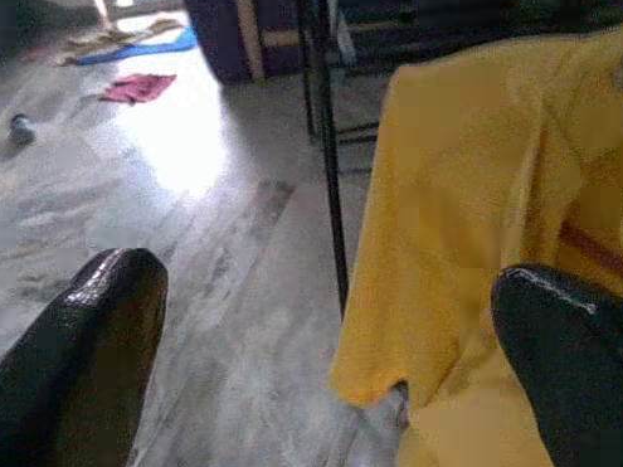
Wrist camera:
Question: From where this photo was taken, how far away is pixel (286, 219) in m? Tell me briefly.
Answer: Roughly 1.203m from the viewpoint.

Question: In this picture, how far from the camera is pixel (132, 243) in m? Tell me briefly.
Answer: The depth is 1.193m.

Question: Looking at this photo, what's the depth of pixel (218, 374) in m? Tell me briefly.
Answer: Looks like 0.909m.

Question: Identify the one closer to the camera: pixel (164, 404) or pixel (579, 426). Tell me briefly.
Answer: Pixel (579, 426).

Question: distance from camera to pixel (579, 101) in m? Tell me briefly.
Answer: Pixel (579, 101) sits about 0.156m away.

